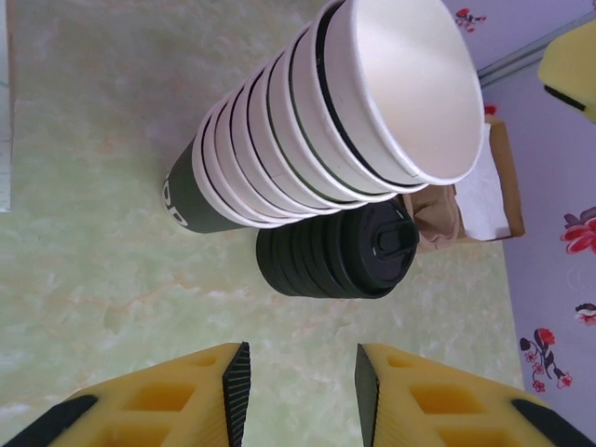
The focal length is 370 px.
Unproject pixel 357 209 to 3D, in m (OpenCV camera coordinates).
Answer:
(0.043, -0.010, 0.269)

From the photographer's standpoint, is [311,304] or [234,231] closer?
[234,231]

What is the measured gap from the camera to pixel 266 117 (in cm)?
15.9

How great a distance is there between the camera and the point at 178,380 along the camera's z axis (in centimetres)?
7.0

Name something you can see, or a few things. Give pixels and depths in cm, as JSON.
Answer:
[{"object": "lids", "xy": [340, 252], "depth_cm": 26.7}, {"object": "cups", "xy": [307, 122], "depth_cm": 14.2}]

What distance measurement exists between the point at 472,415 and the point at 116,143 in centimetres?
30.6

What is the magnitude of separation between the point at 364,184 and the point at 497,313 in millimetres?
589

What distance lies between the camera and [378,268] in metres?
0.272

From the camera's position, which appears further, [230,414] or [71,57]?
[71,57]

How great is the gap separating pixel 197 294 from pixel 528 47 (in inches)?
30.37

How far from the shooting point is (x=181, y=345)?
0.294 m

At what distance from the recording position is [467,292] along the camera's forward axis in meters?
0.573

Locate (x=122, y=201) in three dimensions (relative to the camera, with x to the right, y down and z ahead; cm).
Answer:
(-13.8, -1.7, 28.6)

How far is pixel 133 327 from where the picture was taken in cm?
27.5

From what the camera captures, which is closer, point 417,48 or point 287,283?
point 417,48

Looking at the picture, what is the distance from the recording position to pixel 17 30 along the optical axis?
0.264 meters

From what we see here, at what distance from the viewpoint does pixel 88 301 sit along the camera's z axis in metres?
0.260
